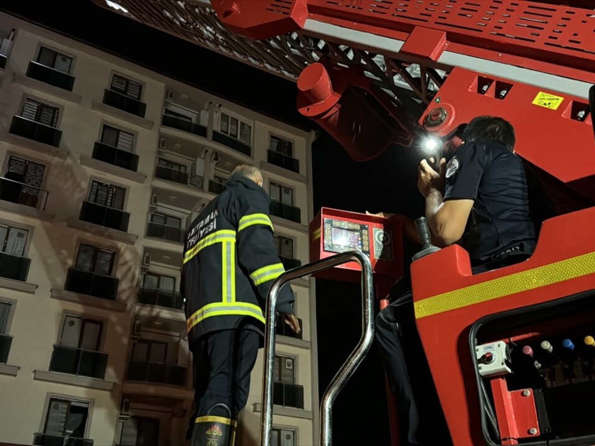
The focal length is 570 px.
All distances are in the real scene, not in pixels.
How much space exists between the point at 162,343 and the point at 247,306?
13.0 metres

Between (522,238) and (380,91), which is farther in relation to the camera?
(380,91)

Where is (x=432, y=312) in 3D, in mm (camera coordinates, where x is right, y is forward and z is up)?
(524, 2189, -348)

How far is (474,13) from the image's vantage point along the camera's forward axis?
3133 millimetres

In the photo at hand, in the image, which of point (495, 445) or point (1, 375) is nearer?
point (495, 445)

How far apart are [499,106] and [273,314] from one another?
162 cm

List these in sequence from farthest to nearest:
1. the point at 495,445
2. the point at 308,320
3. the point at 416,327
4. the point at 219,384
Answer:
the point at 308,320
the point at 219,384
the point at 416,327
the point at 495,445

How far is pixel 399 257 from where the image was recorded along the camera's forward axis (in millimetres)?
4489

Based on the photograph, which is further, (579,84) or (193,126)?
(193,126)

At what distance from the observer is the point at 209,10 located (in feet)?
18.3

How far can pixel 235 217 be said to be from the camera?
11.7ft

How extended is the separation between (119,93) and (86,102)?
1.16 m

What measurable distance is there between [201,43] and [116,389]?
10414 mm

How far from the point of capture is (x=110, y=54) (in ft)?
59.2

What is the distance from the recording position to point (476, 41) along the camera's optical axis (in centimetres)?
311

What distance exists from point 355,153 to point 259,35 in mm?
1229

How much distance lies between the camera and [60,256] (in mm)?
14836

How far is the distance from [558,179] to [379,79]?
7.01 feet

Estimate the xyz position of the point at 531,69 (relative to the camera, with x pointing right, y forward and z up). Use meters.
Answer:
(1.19, 2.86, 0.78)

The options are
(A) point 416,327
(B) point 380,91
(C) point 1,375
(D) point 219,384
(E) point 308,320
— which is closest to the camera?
(A) point 416,327

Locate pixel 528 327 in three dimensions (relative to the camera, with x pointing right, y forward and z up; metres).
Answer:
(0.82, 1.99, -0.37)

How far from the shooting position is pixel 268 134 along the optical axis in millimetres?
20603

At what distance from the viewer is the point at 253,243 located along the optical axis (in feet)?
11.1
